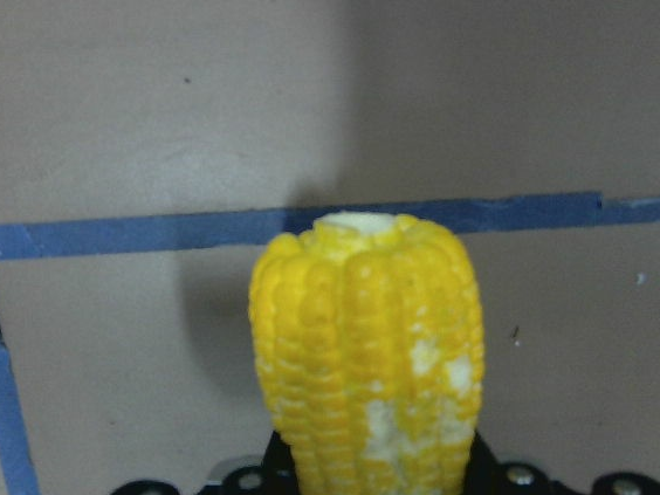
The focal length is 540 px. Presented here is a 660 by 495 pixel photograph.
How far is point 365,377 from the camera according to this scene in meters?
0.12

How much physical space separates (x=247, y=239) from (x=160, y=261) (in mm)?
29

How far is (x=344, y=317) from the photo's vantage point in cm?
11.7

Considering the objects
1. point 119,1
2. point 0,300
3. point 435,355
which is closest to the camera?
point 435,355

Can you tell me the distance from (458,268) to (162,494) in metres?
0.08

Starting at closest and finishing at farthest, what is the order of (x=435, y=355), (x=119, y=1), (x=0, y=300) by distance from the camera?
(x=435, y=355) < (x=119, y=1) < (x=0, y=300)

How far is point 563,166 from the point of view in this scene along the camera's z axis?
16.9 cm

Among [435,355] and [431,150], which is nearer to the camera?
[435,355]

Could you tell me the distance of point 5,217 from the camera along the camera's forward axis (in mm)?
168

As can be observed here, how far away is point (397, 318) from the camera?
117 millimetres

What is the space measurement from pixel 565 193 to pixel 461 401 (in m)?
0.08

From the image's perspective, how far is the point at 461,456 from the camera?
12.4cm

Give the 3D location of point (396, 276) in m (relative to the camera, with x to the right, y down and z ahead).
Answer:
(0.014, 0.006, 0.117)

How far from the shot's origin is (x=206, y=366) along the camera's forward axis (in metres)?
0.18

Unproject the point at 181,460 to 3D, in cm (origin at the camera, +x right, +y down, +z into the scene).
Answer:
(-5.3, 7.6, 19.4)

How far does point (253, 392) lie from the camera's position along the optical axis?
7.40 inches

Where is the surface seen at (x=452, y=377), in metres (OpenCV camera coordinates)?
(0.027, 0.029, 0.122)

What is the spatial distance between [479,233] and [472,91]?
44 millimetres

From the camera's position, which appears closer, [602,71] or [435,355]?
[435,355]

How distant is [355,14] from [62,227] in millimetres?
111

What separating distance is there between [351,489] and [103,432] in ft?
0.35

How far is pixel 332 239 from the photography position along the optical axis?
0.13 meters

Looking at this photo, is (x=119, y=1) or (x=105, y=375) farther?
(x=105, y=375)
